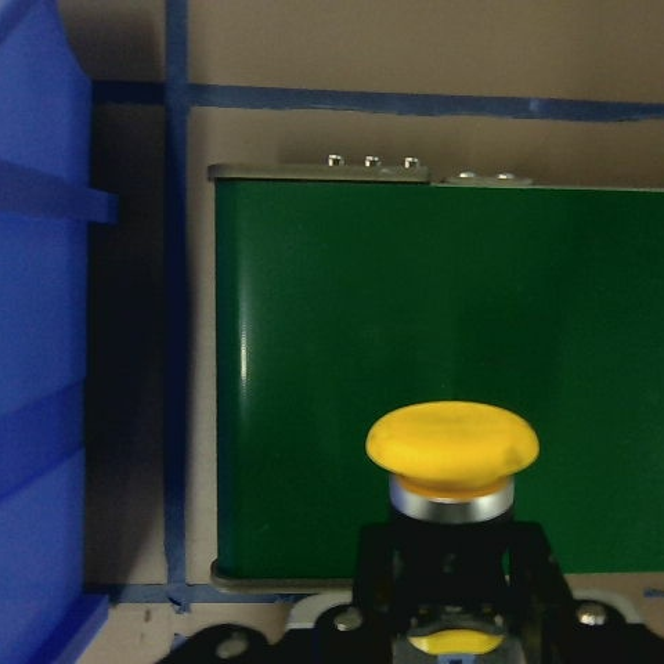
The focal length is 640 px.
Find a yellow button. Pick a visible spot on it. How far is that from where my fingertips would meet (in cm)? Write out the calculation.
Where the fingertips would meet: at (449, 564), depth ~ 16.0 cm
Yellow button: at (448, 448), depth ~ 14.4 cm
Ahead = object depth - fingertip depth = 14.4 - 16.0 = -1.6 cm
Right of the fingertips ~ -0.1 cm
Down from the fingertips ~ -3.2 cm
Distance = sqrt(ahead**2 + right**2 + down**2) = sqrt((-1.6)**2 + (-0.1)**2 + (-3.2)**2) = 3.6 cm
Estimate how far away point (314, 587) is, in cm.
24.5
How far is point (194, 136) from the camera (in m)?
0.29
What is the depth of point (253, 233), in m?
0.23
